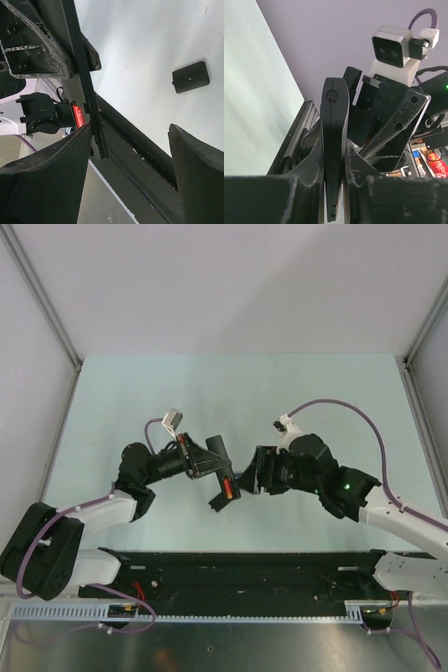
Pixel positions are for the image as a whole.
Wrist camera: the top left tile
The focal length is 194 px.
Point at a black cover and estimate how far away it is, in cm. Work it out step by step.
Position in the image: (191, 76)
Edge pixels: (172, 82), (207, 72)
Apparent size = √((207 − 172)² + (82 − 72)²) = 36 px
Actual size ≈ 5.7 cm
Distance = focal length × actual size ÷ apparent size = 194 × 5.7 ÷ 36 = 30.7 cm
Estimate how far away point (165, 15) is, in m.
0.340
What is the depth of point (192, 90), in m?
0.309
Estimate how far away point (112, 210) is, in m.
0.443
